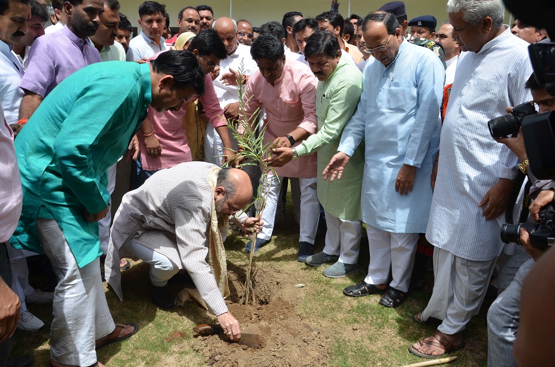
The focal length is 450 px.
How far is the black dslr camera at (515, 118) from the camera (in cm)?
232.4
